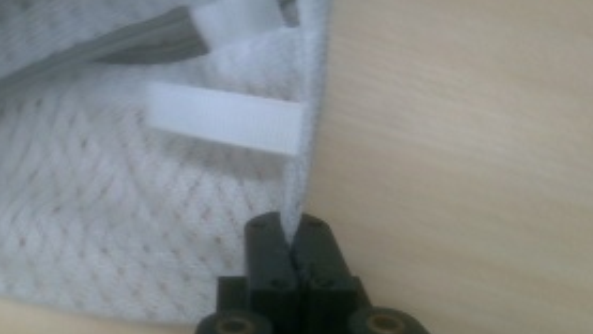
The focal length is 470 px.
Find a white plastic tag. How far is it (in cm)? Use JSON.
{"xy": [234, 118], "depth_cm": 13.1}
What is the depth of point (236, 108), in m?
0.130
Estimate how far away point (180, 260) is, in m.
0.129
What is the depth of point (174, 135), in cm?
13.7
